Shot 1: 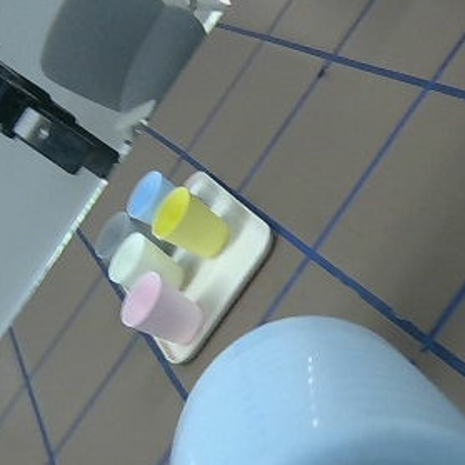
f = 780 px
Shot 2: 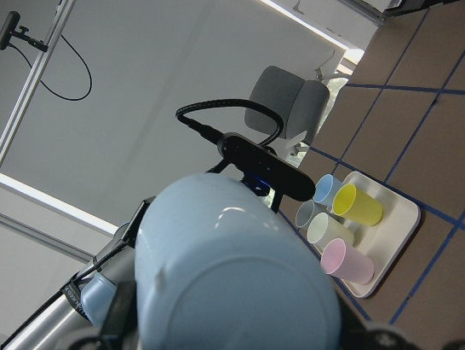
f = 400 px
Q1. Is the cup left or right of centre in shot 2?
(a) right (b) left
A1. a

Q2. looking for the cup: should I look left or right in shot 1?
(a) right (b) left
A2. b

